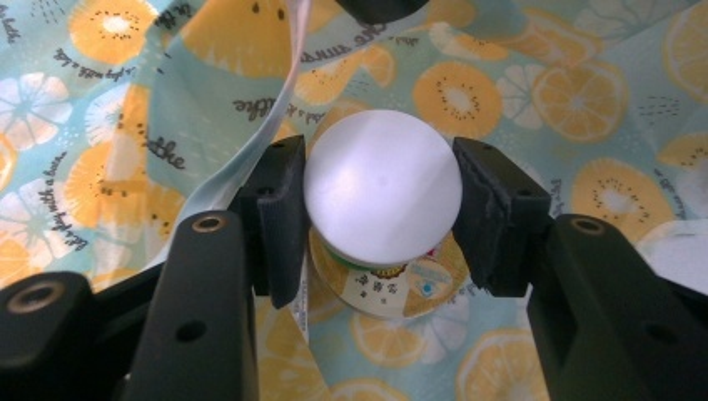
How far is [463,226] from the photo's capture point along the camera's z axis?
0.094 m

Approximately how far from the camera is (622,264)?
0.061m

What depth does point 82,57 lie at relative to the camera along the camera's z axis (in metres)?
0.191

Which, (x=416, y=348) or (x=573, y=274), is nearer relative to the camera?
(x=573, y=274)

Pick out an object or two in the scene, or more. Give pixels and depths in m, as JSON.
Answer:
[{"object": "white-capped bottle", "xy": [381, 187], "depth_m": 0.084}]

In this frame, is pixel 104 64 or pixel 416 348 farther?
pixel 104 64

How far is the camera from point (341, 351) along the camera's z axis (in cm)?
15.5

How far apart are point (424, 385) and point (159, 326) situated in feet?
0.438

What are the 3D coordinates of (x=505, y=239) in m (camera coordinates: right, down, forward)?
(0.032, 0.008, 0.076)

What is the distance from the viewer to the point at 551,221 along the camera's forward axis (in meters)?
0.075

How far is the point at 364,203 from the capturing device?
3.26 inches

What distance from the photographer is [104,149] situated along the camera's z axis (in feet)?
0.581

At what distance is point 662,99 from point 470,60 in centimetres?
9.6

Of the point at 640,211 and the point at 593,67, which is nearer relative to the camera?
the point at 640,211

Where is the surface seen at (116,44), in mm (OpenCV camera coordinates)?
(-128, -84, 195)

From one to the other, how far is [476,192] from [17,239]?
0.644 feet

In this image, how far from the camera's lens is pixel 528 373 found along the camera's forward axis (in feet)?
0.501

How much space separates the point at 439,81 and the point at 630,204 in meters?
0.115
